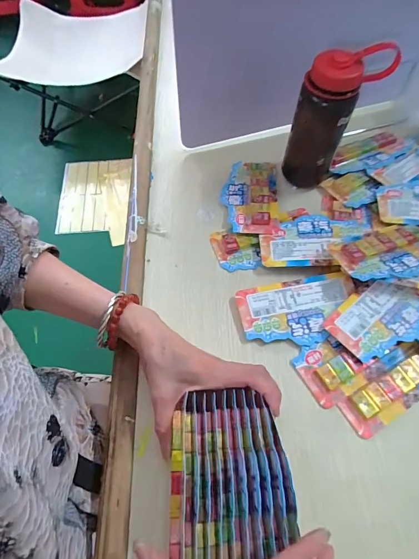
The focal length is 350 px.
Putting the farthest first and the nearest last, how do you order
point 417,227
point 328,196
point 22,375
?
point 328,196 → point 417,227 → point 22,375

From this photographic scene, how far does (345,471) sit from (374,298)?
0.189 metres

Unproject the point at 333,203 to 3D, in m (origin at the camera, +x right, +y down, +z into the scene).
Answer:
(0.173, -0.107, 0.491)

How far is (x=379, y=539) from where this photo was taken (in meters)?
0.330

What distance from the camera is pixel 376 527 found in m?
0.335

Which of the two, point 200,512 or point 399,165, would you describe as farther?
point 399,165

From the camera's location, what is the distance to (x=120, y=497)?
32.5cm

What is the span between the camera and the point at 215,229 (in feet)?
1.558

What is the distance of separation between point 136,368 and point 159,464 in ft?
0.319

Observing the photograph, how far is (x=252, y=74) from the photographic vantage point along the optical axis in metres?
0.525

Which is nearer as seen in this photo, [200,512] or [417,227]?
[200,512]

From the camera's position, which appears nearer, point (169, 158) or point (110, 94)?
point (169, 158)

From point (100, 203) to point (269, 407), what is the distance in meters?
1.169

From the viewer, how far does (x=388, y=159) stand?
518mm

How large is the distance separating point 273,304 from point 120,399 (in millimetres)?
200

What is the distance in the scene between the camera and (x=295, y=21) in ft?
1.244

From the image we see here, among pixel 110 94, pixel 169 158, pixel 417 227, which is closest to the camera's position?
pixel 417 227

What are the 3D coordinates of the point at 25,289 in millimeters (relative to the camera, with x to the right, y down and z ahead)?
(-179, 9, 341)

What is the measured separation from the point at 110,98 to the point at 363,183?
1101 mm

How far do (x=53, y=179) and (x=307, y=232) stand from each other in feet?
4.215

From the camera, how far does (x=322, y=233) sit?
17.97 inches

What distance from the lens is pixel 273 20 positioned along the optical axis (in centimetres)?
37.3

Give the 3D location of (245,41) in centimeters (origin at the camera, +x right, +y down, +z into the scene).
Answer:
(4.4, -29.2, 42.9)
